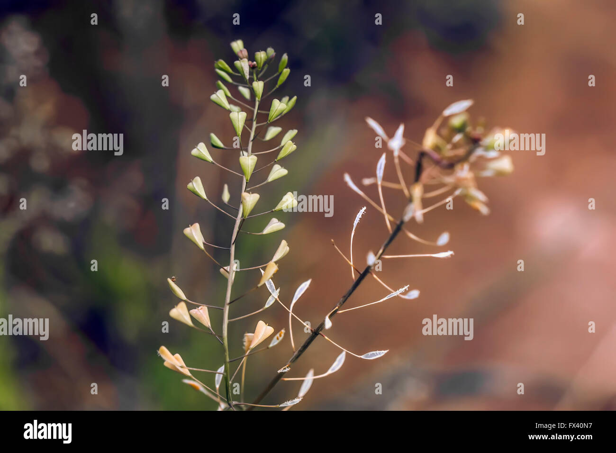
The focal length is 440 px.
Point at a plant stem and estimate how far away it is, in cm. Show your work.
Pixel: (230, 277)
Endpoints: (230, 405), (254, 102)
Span in pixels = sqrt((254 - 230)^2 + (405 - 102)^2) = 304 px
Real span: about 9.5 cm
Depth = focal length * real span / span in pixels = 440 * 9.5 / 304 = 13.8 cm
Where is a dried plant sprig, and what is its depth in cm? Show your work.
Pixel: (458, 176)
Endpoints: (256, 403), (470, 102)
Span in pixels = sqrt((470 - 256)^2 + (403 - 102)^2) = 369 px
Real span: about 9.8 cm
Depth = focal length * real span / span in pixels = 440 * 9.8 / 369 = 11.7 cm
